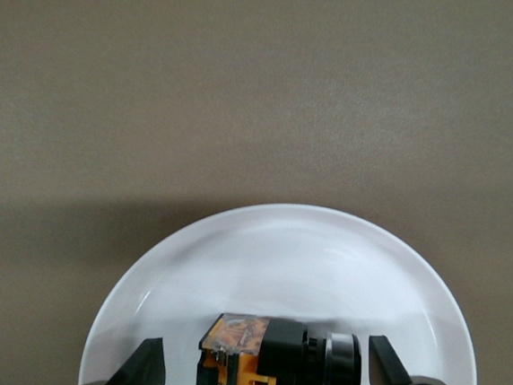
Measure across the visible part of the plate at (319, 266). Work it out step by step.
Physical size ≈ 16.5 cm
Edge pixels: (96, 318), (462, 316)
Apparent size = √((462 − 96)² + (318 − 316)²) = 366 px
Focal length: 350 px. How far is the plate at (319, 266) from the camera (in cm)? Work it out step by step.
Depth = focal length × physical size / apparent size = 350 × 16.5 / 366 = 15.8 cm
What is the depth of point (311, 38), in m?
0.16
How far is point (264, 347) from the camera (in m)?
0.14
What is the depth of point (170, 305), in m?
0.16
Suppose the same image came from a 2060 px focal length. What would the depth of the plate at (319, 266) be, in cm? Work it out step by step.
Depth = focal length × physical size / apparent size = 2060 × 16.5 / 366 = 92.9 cm
